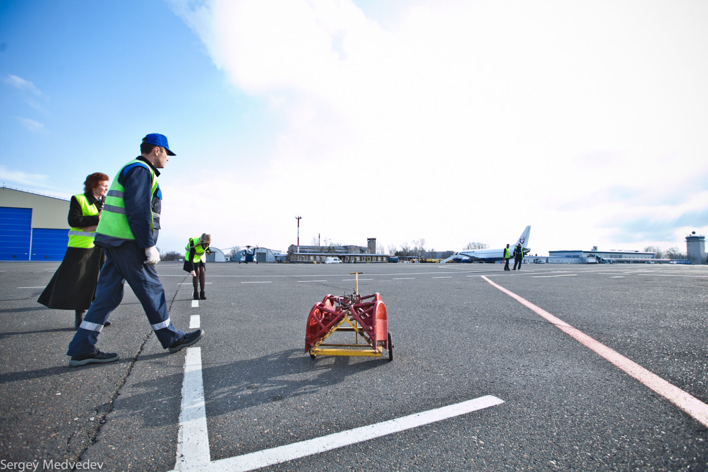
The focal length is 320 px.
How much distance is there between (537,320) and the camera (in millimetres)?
4988

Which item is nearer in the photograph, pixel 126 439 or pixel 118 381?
pixel 126 439

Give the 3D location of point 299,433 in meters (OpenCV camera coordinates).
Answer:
(-0.33, 1.19, 1.91)

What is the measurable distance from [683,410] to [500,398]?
1.14 meters

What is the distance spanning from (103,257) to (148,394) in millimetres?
2946

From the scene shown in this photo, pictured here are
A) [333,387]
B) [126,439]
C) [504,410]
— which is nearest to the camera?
[126,439]

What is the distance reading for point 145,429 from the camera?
1.94m

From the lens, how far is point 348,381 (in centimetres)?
271

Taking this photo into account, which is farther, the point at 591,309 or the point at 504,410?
the point at 591,309

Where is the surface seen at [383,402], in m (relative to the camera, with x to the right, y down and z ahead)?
(0.22, 1.22, 2.31)

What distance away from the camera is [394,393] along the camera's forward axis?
2451mm

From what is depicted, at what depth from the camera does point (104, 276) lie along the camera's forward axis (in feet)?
10.3

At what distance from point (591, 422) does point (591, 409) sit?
0.72 ft

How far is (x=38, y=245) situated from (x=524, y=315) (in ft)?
189

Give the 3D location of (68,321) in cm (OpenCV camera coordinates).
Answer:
(-425, 128, 470)

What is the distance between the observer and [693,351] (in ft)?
11.0

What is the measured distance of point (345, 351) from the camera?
10.0 ft

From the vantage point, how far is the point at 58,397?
2316 mm

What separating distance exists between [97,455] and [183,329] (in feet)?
9.74

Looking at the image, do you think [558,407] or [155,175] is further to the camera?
[155,175]

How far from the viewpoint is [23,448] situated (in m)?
1.70

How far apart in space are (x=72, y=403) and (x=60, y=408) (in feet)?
0.24

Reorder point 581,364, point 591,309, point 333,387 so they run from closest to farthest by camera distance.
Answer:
point 333,387 < point 581,364 < point 591,309
